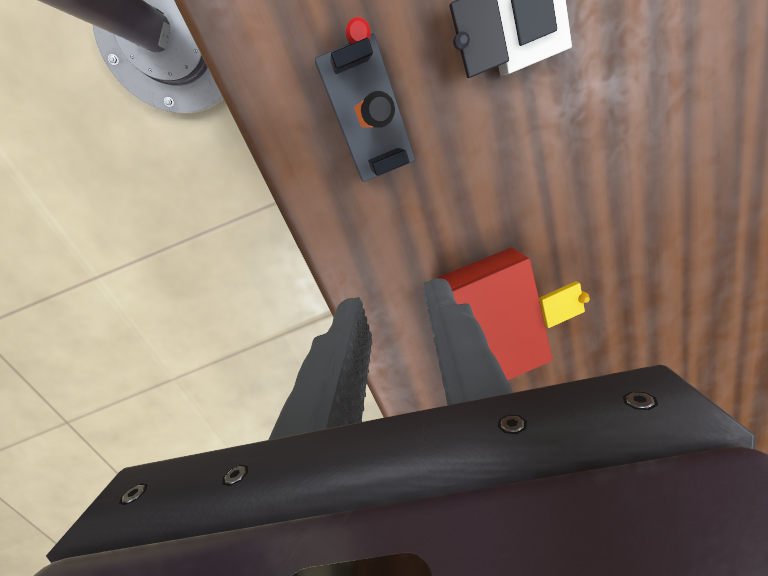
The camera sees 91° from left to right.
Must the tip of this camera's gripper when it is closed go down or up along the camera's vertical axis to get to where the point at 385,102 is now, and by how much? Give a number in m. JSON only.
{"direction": "up", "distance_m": 0.161}

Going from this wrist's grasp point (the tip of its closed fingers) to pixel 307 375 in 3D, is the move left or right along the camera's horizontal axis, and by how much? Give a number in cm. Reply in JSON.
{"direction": "left", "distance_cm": 3.1}

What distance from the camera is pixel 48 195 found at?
1158mm

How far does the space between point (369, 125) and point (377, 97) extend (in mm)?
27

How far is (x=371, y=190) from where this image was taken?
1.638 ft

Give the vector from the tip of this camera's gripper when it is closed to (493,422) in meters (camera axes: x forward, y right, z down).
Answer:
(-0.119, 0.013, 0.012)

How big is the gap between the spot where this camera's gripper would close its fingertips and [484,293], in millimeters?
356

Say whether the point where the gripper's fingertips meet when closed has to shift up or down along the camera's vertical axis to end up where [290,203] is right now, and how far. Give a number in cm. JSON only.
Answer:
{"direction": "up", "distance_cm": 12.0}

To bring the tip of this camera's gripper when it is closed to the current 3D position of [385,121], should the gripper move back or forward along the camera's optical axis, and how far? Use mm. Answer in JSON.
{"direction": "forward", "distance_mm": 130}

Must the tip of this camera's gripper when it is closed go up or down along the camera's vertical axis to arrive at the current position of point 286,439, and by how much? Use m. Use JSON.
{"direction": "down", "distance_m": 0.019}

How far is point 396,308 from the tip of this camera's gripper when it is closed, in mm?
387

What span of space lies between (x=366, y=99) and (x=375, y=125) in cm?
2.1

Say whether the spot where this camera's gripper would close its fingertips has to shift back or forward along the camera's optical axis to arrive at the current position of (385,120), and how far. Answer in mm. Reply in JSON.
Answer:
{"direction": "forward", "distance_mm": 128}

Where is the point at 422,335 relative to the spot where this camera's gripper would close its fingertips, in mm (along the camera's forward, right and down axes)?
(411, 54, 63)

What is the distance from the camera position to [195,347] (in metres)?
1.42

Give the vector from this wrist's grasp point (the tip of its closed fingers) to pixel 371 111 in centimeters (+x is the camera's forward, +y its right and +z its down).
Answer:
(12.3, -1.6, -15.4)

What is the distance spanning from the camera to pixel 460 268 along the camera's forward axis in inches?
21.93

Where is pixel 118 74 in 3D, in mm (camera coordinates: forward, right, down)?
(1029, -716, -576)

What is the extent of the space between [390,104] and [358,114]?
0.09 metres

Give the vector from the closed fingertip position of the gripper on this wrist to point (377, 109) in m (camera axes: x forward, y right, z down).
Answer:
(0.123, -0.012, -0.156)
